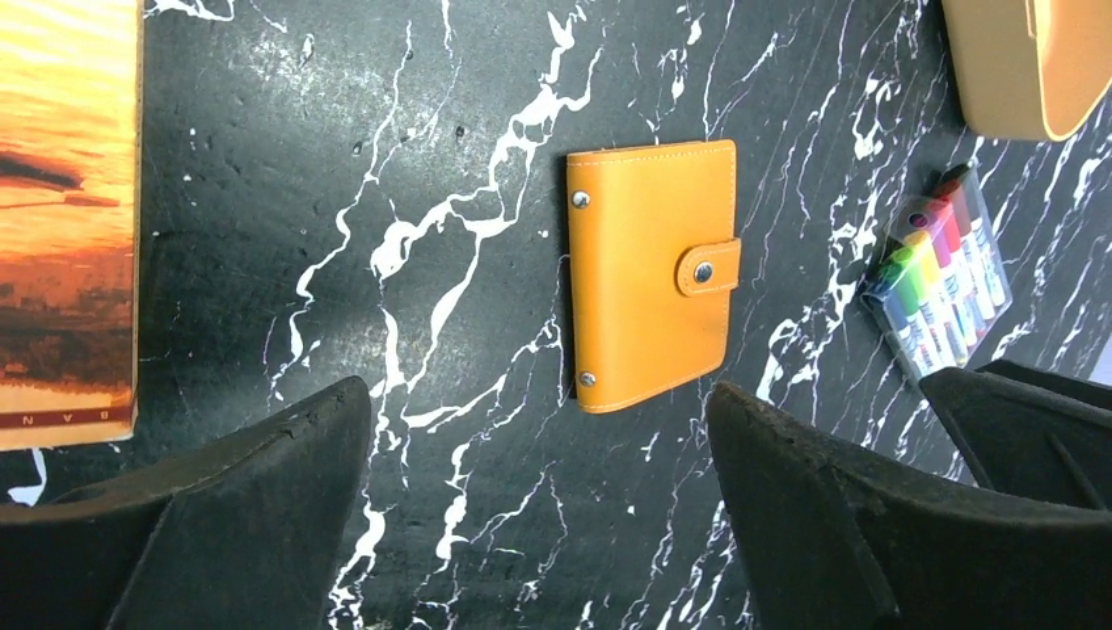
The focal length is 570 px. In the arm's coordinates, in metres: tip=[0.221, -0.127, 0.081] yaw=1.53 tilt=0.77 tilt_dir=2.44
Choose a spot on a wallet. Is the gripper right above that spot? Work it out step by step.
Wallet: pixel (655, 243)
Going straight down, the gripper lands at: (443, 322)
Offset right in the picture ≈ 0.082 m
Offset up in the picture ≈ 0.024 m
Picture right, in the arm's axes = (cos(yaw), sin(yaw)) = (cos(1.53), sin(1.53)) = (0.041, 0.999)
Picture up, in the arm's axes = (-sin(yaw), cos(yaw)) = (-0.999, 0.041)
Move = offset right · picture right + offset up · picture up = 0.082 · (0.041, 0.999) + 0.024 · (-0.999, 0.041) = (-0.021, 0.083) m
Target = tip + move = (0.221, -0.127) + (-0.021, 0.083) = (0.200, -0.044) m
Length of the move = √((-0.021)² + 0.083²) = 0.086 m
Lined up (within 0.02 m)? 0.086 ≥ 0.02, so no
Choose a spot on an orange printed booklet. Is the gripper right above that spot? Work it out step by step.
Orange printed booklet: pixel (71, 40)
Going straight down, the gripper lands at: (443, 322)
Offset right in the picture ≈ -0.088 m
Offset up in the picture ≈ 0.082 m
Picture right, in the arm's axes = (cos(yaw), sin(yaw)) = (cos(1.53), sin(1.53)) = (0.041, 0.999)
Picture up, in the arm's axes = (-sin(yaw), cos(yaw)) = (-0.999, 0.041)
Move = offset right · picture right + offset up · picture up = -0.088 · (0.041, 0.999) + 0.082 · (-0.999, 0.041) = (-0.086, -0.085) m
Target = tip + move = (0.221, -0.127) + (-0.086, -0.085) = (0.135, -0.212) m
Length of the move = √((-0.086)² + (-0.085)²) = 0.121 m
Lined up (within 0.02 m)? 0.121 ≥ 0.02, so no
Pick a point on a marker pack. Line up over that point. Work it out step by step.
Marker pack: pixel (936, 295)
Going straight down, the gripper lands at: (443, 322)
Offset right in the picture ≈ 0.317 m
Offset up in the picture ≈ -0.027 m (measured in the arm's xy plane; from this camera angle, the point appears above the landing spot)
Picture right, in the arm's axes = (cos(yaw), sin(yaw)) = (cos(1.53), sin(1.53)) = (0.041, 0.999)
Picture up, in the arm's axes = (-sin(yaw), cos(yaw)) = (-0.999, 0.041)
Move = offset right · picture right + offset up · picture up = 0.317 · (0.041, 0.999) + (-0.027) · (-0.999, 0.041) = (0.040, 0.316) m
Target = tip + move = (0.221, -0.127) + (0.040, 0.316) = (0.261, 0.189) m
Length of the move = √(0.040² + 0.316²) = 0.319 m
Lined up before the move (within 0.02 m)? 0.319 ≥ 0.02, so no
